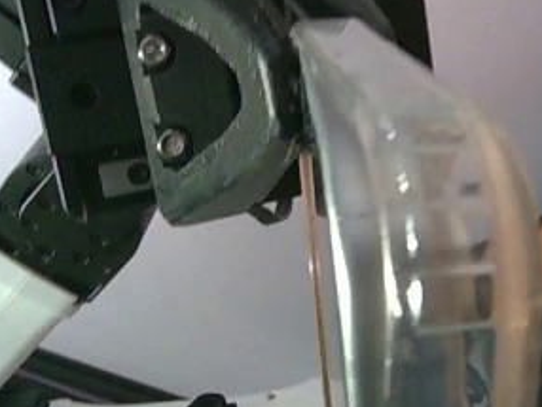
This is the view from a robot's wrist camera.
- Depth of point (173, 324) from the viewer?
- ~74.3 cm
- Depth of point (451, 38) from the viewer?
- ~62.8 cm
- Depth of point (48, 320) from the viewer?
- ~34.9 cm
